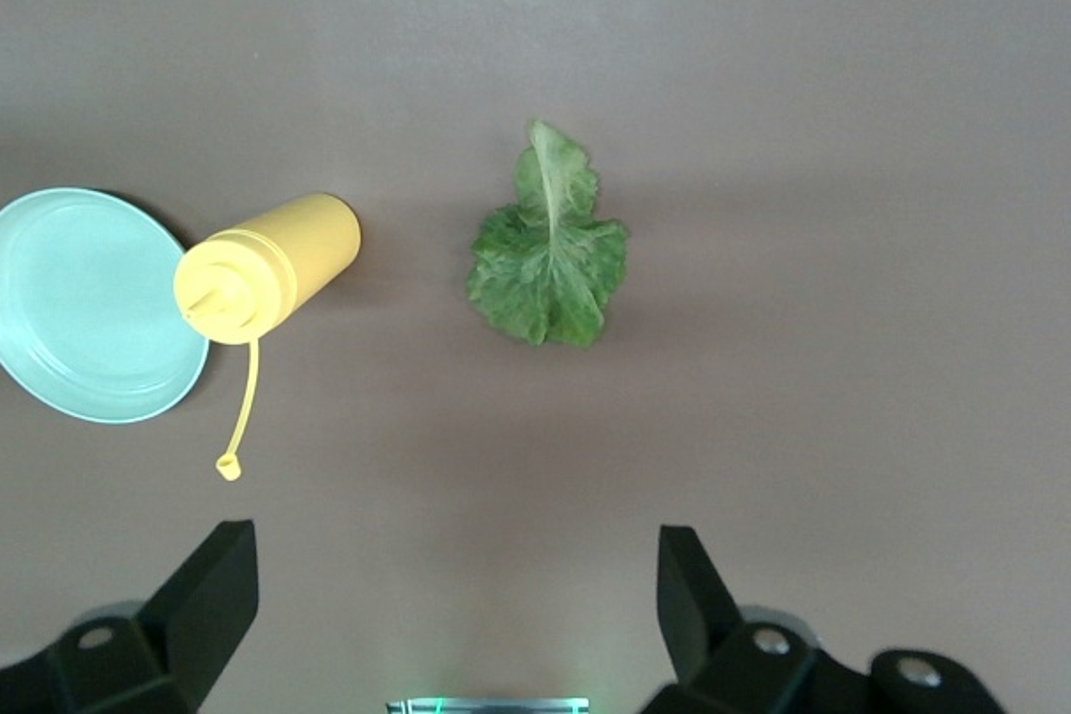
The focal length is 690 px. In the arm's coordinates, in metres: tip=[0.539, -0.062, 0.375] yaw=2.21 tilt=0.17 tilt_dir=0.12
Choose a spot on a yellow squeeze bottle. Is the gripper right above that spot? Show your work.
Yellow squeeze bottle: pixel (255, 271)
Spot straight below the gripper: (531, 246)
Gap right in the image ≈ -0.146 m
Gap up in the image ≈ 0.015 m, ignoring height (the point only appears below the landing spot because of the viewpoint)
Image right, in the arm's axes = (cos(yaw), sin(yaw)) = (cos(2.21), sin(2.21)) = (-0.597, 0.803)
Image up, in the arm's axes = (-sin(yaw), cos(yaw)) = (-0.803, -0.597)
Move = gap right × image right + gap up × image up = -0.146 × (-0.597, 0.803) + 0.015 × (-0.803, -0.597) = (0.075, -0.126) m
Target = tip + move = (0.539, -0.062) + (0.075, -0.126) = (0.614, -0.188) m
Distance to move = √(0.075² + (-0.126)²) = 0.147 m
Lined up (within 0.02 m)? 0.147 ≥ 0.02, so no
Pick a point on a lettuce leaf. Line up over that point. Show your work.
Lettuce leaf: pixel (550, 262)
Spot straight below the gripper: (531, 246)
Gap right in the image ≈ 0.014 m
Gap up in the image ≈ -0.012 m
Image right, in the arm's axes = (cos(yaw), sin(yaw)) = (cos(2.21), sin(2.21)) = (-0.597, 0.803)
Image up, in the arm's axes = (-sin(yaw), cos(yaw)) = (-0.803, -0.597)
Move = gap right × image right + gap up × image up = 0.014 × (-0.597, 0.803) + (-0.012) × (-0.803, -0.597) = (0.001, 0.018) m
Target = tip + move = (0.539, -0.062) + (0.001, 0.018) = (0.540, -0.044) m
Distance to move = √(0.001² + 0.018²) = 0.018 m
Lined up before moving (within 0.02 m)? 0.018 < 0.02, so yes
